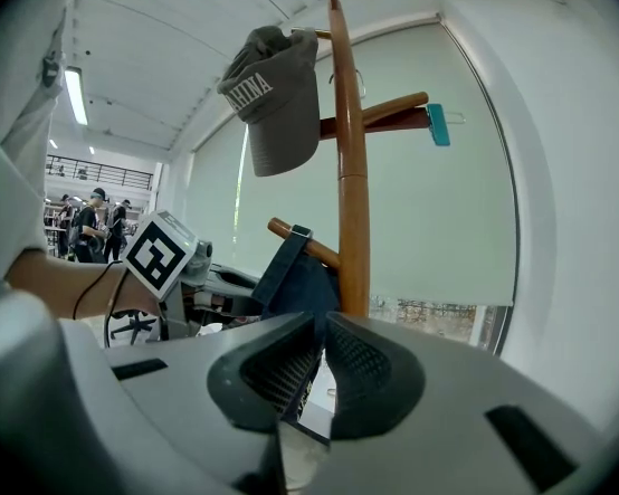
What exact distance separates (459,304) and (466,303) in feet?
0.09

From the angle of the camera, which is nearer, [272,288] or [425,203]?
[272,288]

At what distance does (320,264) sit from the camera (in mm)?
165

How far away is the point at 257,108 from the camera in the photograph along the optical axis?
162 millimetres

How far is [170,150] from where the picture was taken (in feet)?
8.67

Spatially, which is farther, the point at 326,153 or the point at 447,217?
the point at 326,153

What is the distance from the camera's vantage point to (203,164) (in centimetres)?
197.5

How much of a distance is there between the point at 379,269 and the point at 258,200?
3.130 feet

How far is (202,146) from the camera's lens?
6.820 ft

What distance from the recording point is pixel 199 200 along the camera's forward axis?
197.5 cm

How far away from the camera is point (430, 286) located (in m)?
0.60

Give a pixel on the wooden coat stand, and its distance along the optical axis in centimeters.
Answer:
[353,173], 15.4 centimeters

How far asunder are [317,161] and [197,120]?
240.6 cm

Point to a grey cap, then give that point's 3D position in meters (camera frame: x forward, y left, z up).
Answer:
(278, 94), at (0.149, 0.038, 0.176)

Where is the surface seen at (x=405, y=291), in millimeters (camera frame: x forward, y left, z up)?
(661, -407, -194)

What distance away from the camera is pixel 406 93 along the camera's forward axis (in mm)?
572

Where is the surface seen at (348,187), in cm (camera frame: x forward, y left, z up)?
(15.7, -3.8, 5.9)

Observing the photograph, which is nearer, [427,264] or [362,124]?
[362,124]

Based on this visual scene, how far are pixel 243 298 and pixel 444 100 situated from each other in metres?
1.06
